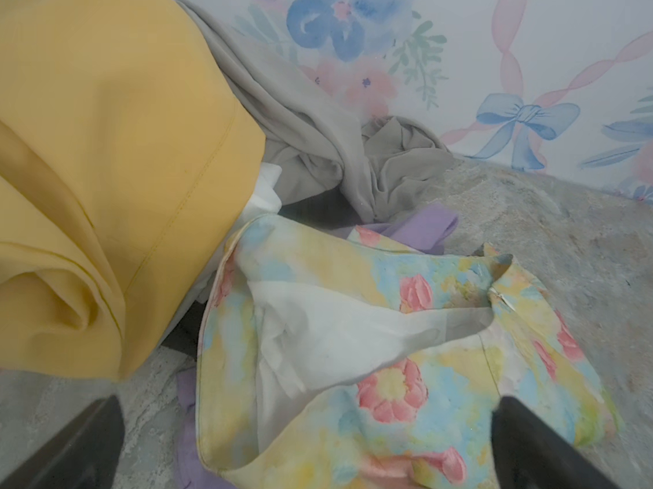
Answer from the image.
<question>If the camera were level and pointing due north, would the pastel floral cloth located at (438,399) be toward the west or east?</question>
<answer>east</answer>
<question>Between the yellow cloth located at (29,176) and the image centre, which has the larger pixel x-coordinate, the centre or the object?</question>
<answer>the centre</answer>
